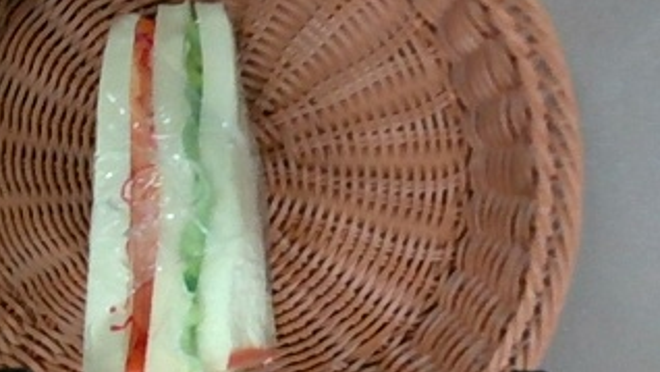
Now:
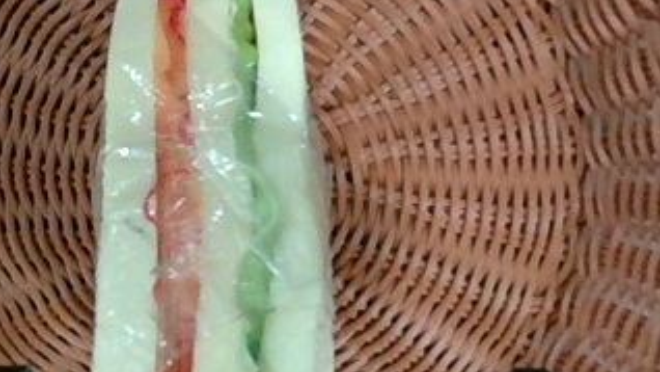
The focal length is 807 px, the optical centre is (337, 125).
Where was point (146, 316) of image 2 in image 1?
[120, 263]
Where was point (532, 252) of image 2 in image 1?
[431, 214]
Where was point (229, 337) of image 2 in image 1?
[174, 274]
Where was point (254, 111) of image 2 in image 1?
[198, 121]
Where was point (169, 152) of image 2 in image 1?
[139, 153]
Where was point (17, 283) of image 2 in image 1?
[53, 253]
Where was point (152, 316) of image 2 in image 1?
[124, 263]
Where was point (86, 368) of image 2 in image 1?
hidden
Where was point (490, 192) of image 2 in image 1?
[394, 170]
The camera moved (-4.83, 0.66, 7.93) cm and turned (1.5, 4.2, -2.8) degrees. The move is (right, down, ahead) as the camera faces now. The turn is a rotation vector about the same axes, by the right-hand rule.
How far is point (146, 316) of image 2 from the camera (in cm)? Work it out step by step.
Match in image 1: (120, 263)
Lens distortion: small
Corrected for the turn = (120, 263) rotated by (-1.5, -4.2, 2.8) degrees = (47, 276)
Disparity in x = 47 - 146 = -99 px
Pixels from centre = 47 - 337 = -290 px
Depth = (focal length · move right - pixels from centre · move ahead) / disparity = (807 · (-4.83) - (-290) · 7.93) / (-99) = (-3897.81 - (-2299.7)) / (-99) = -1598.11 / (-99) = 16.1 cm
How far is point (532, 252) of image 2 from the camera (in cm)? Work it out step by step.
Match in image 1: (431, 214)
Lens distortion: small
Corrected for the turn = (431, 214) rotated by (-1.5, -4.2, 2.8) degrees = (367, 238)
Disparity in x = 367 - 532 = -165 px
Pixels from centre = 367 - 337 = 30 px
Depth = (focal length · move right - pixels from centre · move ahead) / disparity = (807 · (-4.83) - 30 · 7.93) / (-165) = (-3897.81 - 237.9) / (-165) = -4135.71 / (-165) = 25.1 cm
